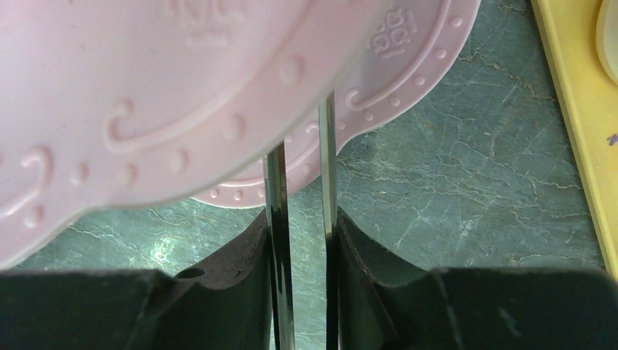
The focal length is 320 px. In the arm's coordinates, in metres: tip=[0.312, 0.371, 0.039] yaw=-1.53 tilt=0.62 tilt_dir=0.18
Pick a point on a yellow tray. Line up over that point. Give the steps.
Yellow tray: at (587, 89)
Going straight down, the gripper lands at: (308, 196)
Gap right in the image ~ 0.125 m
Gap up in the image ~ 0.056 m
Image right, in the arm's axes = (cos(yaw), sin(yaw)) = (cos(-1.53), sin(-1.53)) = (0.041, -0.999)
Image up, in the arm's axes = (-sin(yaw), cos(yaw)) = (0.999, 0.041)
Move = gap right * image right + gap up * image up = 0.125 * (0.041, -0.999) + 0.056 * (0.999, 0.041) = (0.061, -0.123) m
Target = tip + move = (0.312, 0.371) + (0.061, -0.123) = (0.373, 0.248) m
Distance to move = sqrt(0.061**2 + (-0.123)**2) = 0.137 m
Lined up before the move (within 0.02 m)? 0.137 >= 0.02, so no
